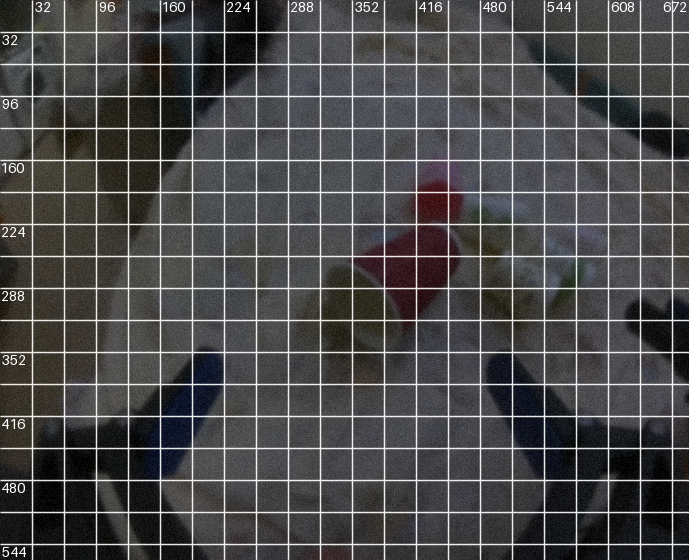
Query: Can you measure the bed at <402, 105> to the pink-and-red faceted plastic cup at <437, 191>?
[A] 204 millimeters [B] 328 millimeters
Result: [B] 328 millimeters
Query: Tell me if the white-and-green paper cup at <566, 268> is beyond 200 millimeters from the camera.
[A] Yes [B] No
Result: [A] Yes
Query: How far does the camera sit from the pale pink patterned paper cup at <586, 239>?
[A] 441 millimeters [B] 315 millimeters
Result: [B] 315 millimeters
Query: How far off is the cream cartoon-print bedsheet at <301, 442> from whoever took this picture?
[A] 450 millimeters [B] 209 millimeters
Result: [B] 209 millimeters
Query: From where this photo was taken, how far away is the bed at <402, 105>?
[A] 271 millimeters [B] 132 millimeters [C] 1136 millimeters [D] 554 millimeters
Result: [D] 554 millimeters
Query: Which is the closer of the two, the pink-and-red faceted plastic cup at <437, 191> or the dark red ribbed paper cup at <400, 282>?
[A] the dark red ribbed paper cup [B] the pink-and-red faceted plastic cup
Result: [A] the dark red ribbed paper cup
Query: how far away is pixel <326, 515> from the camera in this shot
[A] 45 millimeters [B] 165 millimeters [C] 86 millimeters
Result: [B] 165 millimeters
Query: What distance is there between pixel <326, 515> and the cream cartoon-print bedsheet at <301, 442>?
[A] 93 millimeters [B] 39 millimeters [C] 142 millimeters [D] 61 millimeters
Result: [D] 61 millimeters
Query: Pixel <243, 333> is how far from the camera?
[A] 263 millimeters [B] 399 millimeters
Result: [A] 263 millimeters
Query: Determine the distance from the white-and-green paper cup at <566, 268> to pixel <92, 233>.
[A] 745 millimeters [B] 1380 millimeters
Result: [B] 1380 millimeters
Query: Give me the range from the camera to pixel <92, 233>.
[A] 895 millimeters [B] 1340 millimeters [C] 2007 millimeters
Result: [A] 895 millimeters
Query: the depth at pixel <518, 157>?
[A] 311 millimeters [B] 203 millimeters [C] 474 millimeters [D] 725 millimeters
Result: [C] 474 millimeters
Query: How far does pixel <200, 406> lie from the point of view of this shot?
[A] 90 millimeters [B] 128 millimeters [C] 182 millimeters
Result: [A] 90 millimeters
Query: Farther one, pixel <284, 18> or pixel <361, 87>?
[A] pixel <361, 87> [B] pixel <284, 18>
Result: [B] pixel <284, 18>
